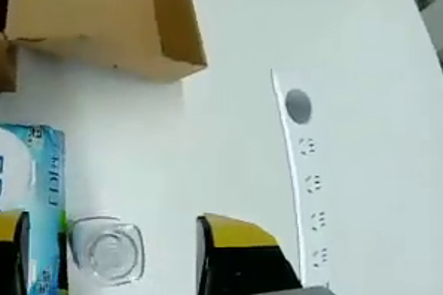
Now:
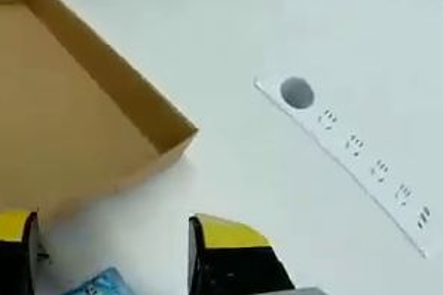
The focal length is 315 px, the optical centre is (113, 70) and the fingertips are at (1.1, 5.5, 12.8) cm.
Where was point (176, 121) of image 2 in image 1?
[196, 45]
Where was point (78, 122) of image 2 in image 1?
out of view
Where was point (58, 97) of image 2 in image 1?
out of view
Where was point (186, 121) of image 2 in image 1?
[205, 50]
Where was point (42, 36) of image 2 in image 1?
out of view
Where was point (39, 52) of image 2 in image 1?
out of view
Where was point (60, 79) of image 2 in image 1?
out of view
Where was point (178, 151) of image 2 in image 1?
[180, 72]
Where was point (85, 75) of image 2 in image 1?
out of view
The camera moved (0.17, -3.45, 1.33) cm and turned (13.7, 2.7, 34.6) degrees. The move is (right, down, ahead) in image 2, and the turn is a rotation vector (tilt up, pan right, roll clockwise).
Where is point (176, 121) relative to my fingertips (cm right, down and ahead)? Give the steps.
Same point in image 1: (196, 45)
Lens distortion: small
Corrected for the turn = (196, 45) rotated by (-13.7, -2.7, -34.6) degrees = (174, 78)
Disparity in y = 78 − 121 = -43 px
Pixels from centre = 78 − 70 = 8 px
Depth = (focal length × move down − pixels from centre × move ahead) / disparity = (315 × (-3.45) − 8 × 1.33) / (-43) = (-1086.75 − 10.64) / (-43) = -1097.39 / (-43) = 25.5 cm
Right of the camera = (x − centre x) × depth / focal length = (176 − 113) × 25.5 / 315 = 5.1 cm
Down from the camera = (y − centre y) × depth / focal length = (121 − 70) × 25.5 / 315 = 4.1 cm
Offset = (right, down, depth) − fingertips = (5.1, 4.1, 25.5) − (1.1, 5.5, 12.8) = (4.0, -1.4, 12.7) cm
Would closing now pinch that exact spot? no
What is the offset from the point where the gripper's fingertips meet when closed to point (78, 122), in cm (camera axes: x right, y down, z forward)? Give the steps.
Same point in image 1: out of view, so can't triangulate
Estimated depth ≈ 26.6 cm
Right of the camera ≈ -3.1 cm
Down from the camera ≈ 4.5 cm
Offset = (right, down, depth) − fingertips = (-3.1, 4.5, 26.6) − (1.1, 5.5, 12.8) = (-4.2, -1.0, 13.8) cm
Would closing now pinch that exact spot? no
